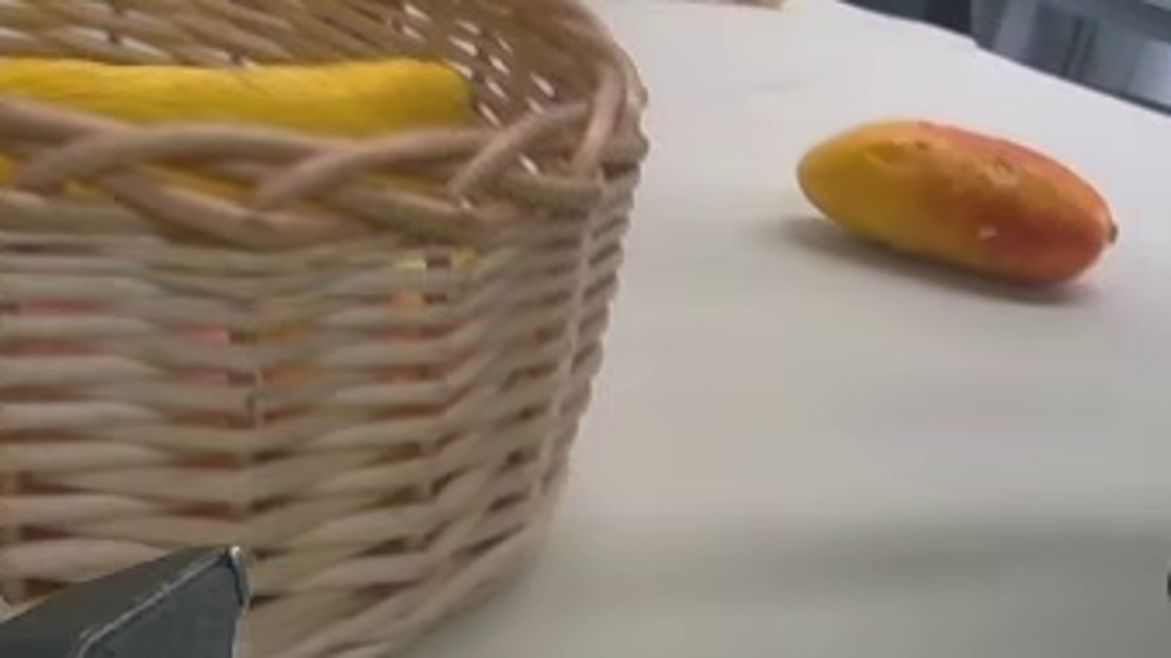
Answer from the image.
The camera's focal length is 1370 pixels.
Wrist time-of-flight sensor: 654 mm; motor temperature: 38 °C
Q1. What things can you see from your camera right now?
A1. I can see a woven basket with something long and yellow inside, a yellow and reddish-orange fruit on a white surface, and part of a dark gripper.

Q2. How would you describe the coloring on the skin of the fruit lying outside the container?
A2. It blends from yellow at one end to reddish orange at the other, with a few small blemishes.

Q3. Would a 20 mm slot accommodate the object located at (957, 202) widthwise?
A3. no

Q4. Okay, and how long is the object located at (957, 202) in millimeters? A rough figure will do. Answer in a sentence.
A4. It's about 110 mm long.

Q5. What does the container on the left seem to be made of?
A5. Woven wicker or rattan

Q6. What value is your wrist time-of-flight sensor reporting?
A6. My wrist time-of-flight sensor is reporting 654 mm.

